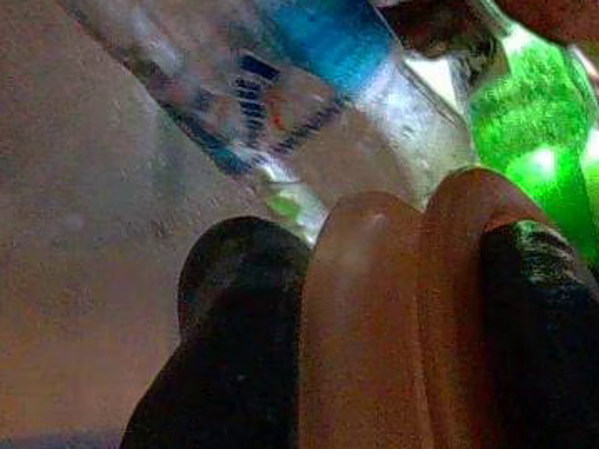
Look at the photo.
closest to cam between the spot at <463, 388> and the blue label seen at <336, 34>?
spot at <463, 388>
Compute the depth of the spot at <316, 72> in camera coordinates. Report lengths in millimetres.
147
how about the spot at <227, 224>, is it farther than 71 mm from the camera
yes
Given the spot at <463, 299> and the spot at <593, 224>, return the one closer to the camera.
spot at <463, 299>
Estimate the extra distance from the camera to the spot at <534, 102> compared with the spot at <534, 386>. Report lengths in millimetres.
220
